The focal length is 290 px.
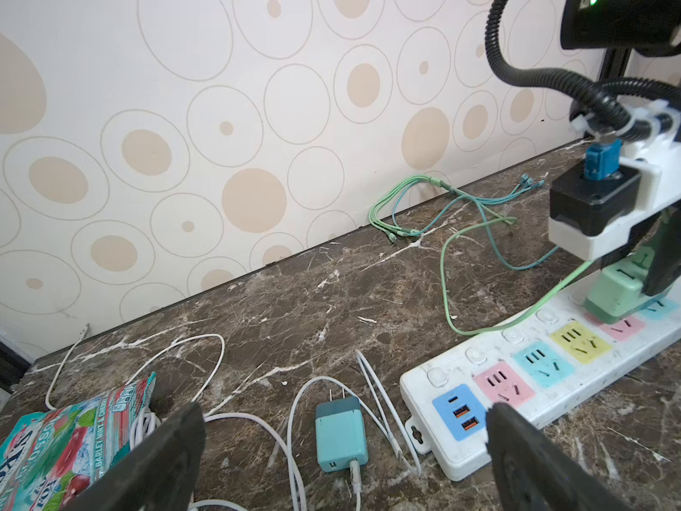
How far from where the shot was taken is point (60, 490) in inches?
9.89

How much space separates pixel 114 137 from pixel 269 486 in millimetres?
430

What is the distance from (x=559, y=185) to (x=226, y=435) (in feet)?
1.12

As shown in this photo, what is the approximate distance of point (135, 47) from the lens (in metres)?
0.35

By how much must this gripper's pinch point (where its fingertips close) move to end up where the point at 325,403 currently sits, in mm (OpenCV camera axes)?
(-15, 76, 169)

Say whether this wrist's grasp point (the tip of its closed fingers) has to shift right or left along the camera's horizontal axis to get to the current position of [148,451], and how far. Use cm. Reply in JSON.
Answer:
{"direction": "left", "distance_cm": 4.8}

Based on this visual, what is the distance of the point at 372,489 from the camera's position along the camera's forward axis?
0.23 metres

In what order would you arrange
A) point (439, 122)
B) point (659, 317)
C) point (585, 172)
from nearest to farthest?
point (585, 172)
point (659, 317)
point (439, 122)

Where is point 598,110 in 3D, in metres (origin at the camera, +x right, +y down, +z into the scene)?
(0.136, -0.072, 0.148)

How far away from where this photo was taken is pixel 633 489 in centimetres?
19.3

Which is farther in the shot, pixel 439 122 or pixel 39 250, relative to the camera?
pixel 439 122

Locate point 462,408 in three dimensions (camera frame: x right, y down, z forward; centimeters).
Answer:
(9.9, 11.6, 23.0)

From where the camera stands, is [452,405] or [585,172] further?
[452,405]

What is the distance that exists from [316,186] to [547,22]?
0.50 m

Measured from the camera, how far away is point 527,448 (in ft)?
0.24

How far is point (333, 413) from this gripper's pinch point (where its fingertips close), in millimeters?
178

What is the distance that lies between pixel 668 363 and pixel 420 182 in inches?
16.44

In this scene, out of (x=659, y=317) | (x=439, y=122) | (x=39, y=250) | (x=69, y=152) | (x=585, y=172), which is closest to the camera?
(x=585, y=172)

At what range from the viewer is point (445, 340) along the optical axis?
0.31m

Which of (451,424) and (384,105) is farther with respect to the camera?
(384,105)

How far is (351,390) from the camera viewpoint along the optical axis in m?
0.29

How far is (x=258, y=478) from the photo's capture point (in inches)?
9.93

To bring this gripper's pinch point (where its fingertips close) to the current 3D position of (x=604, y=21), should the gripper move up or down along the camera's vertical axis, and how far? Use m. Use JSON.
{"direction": "up", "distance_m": 0.191}

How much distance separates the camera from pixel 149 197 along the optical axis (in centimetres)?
43.0

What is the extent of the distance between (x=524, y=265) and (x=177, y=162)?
50.1 centimetres

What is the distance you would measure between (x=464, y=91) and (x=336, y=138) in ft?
0.84

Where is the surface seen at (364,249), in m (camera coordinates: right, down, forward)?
(0.041, -0.009, 0.476)
